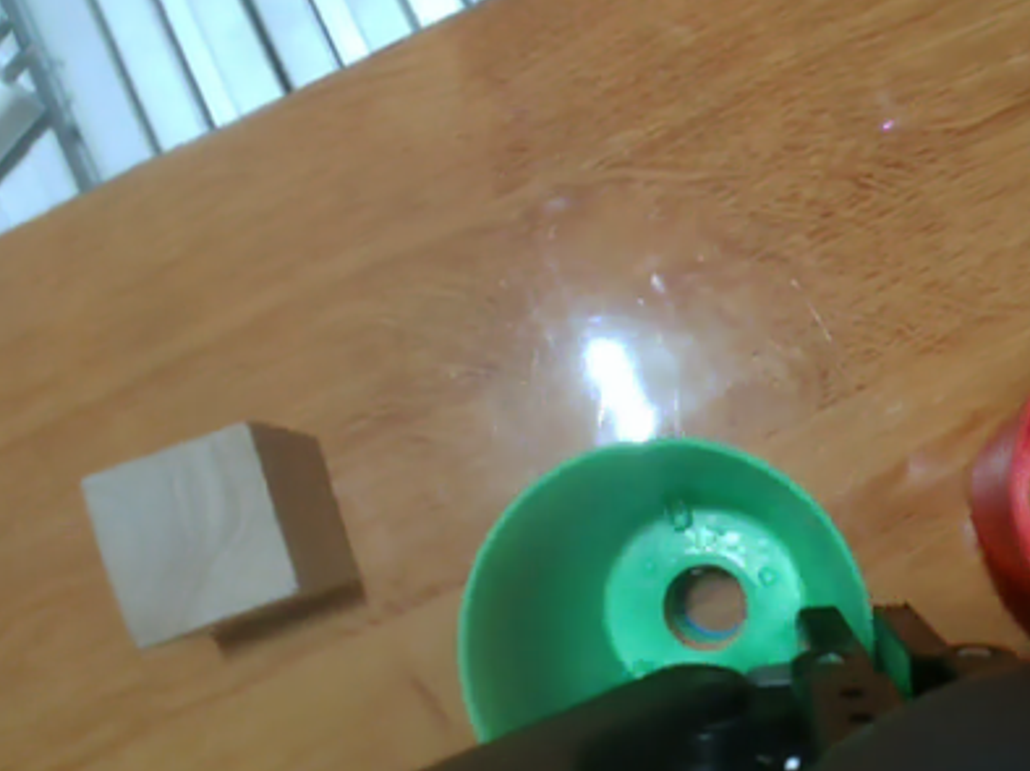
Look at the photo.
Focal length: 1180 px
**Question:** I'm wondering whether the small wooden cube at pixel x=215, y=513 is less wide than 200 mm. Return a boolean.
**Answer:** True

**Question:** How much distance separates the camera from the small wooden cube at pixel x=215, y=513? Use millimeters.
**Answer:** Estimated at 313 mm.

